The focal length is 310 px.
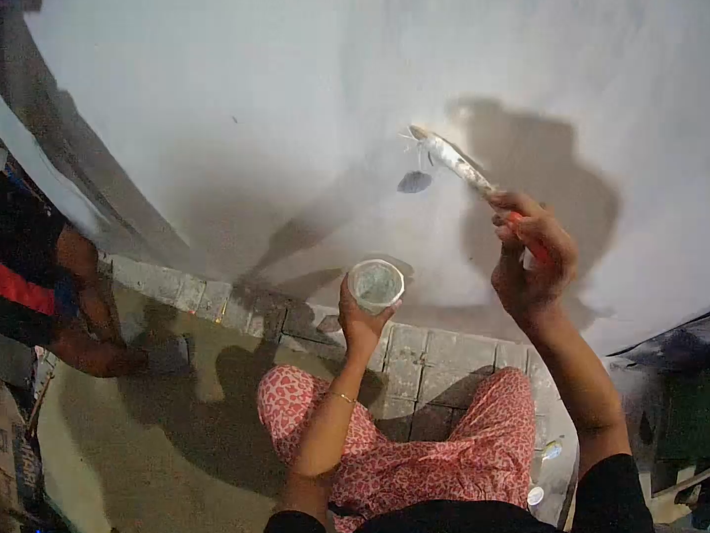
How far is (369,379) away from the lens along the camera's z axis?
0.833 m

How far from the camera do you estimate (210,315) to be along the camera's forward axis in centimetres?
93.2

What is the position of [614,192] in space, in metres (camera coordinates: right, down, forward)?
(0.338, -0.104, 0.283)

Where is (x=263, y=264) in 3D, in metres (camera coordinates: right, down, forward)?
(-0.243, -0.007, 0.784)

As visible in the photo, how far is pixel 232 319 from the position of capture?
3.033 ft

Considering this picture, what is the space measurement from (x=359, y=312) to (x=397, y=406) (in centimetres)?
45.1

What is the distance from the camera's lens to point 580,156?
25.2 centimetres

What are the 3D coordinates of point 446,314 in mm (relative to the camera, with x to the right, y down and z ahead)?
(270, 141, 869)

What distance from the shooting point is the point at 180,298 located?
96.0 centimetres

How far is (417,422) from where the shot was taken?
0.752 meters

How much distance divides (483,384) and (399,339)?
279 mm

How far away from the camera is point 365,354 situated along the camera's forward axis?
45.8 cm

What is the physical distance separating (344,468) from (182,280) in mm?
904

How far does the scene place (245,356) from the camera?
86.9cm

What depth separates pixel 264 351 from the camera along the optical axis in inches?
34.64

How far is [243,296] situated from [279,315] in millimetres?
162
